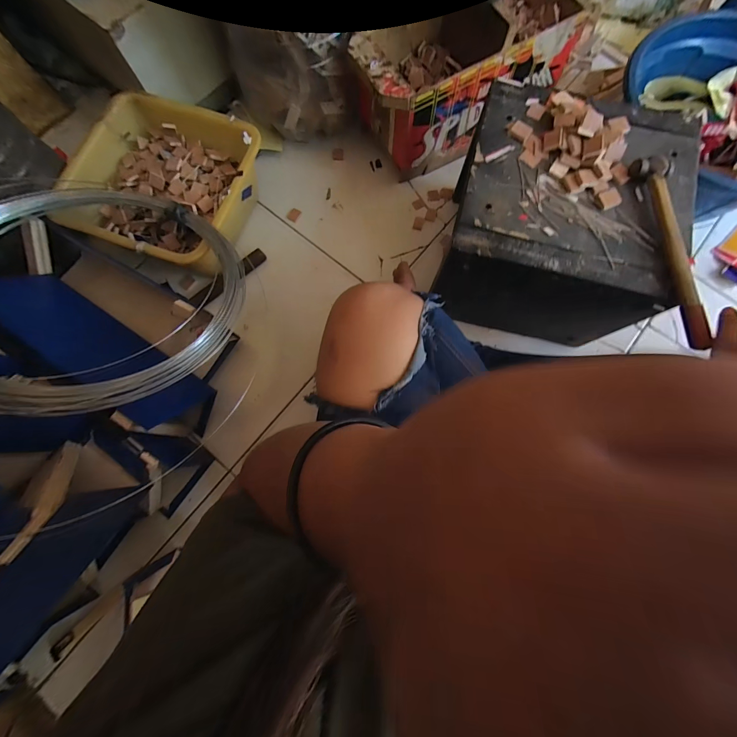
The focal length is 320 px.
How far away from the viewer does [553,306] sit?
47.9cm

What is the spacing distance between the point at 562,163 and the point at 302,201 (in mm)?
450

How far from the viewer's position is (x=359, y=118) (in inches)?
25.68

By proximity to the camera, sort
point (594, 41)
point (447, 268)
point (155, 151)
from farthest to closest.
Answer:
point (594, 41) > point (155, 151) > point (447, 268)

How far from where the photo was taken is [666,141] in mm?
415

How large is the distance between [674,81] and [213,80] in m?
0.877

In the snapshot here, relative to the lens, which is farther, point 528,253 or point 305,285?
point 305,285

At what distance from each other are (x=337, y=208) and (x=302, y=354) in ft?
0.979

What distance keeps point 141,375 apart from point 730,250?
0.977 meters

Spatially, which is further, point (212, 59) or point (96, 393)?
point (212, 59)

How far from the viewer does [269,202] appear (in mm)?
638

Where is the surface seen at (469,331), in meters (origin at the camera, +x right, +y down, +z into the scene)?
(0.182, -0.067, 0.580)

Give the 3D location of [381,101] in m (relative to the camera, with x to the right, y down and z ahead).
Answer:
(0.020, -0.403, 0.487)

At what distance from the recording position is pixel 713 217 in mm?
608

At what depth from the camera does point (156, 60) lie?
542mm

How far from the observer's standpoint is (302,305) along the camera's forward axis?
2.003 feet

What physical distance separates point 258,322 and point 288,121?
37.5 cm

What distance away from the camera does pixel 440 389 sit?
1.287 ft

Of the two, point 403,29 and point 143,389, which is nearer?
point 143,389

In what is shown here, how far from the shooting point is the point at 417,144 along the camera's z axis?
22.08 inches

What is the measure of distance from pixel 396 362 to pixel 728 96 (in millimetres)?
806

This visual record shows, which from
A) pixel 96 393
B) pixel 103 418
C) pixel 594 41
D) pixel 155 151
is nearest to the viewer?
pixel 96 393

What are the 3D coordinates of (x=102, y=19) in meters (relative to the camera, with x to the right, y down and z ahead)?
(-0.391, -0.514, 0.474)
